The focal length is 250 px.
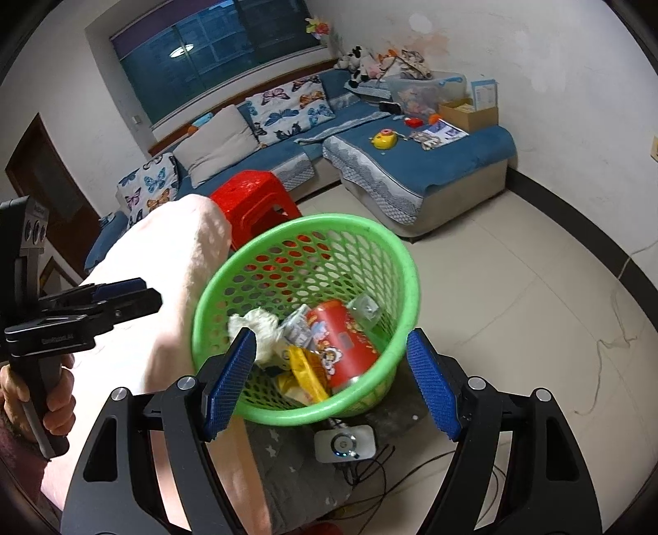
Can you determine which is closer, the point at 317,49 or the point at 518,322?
the point at 518,322

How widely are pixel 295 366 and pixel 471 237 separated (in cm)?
102.5

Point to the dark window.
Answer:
(214, 58)

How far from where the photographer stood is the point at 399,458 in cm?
56.9

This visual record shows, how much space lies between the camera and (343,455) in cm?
31.9

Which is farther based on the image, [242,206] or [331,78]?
[331,78]

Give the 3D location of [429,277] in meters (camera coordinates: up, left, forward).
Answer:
(-0.046, -0.389, 0.961)

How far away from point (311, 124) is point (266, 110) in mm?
372

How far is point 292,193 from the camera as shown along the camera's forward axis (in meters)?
1.521

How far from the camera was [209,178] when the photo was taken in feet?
5.337

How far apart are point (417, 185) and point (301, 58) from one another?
2317mm

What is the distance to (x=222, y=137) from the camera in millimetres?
1604

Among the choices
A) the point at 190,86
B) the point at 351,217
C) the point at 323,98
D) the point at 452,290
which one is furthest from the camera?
the point at 190,86

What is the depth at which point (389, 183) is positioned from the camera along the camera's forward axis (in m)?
0.928

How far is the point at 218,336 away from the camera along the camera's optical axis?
302mm

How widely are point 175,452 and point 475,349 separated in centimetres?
88.2

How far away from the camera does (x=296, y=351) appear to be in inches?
12.07

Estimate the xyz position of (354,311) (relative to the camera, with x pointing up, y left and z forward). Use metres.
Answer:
(-0.065, -0.032, 0.359)
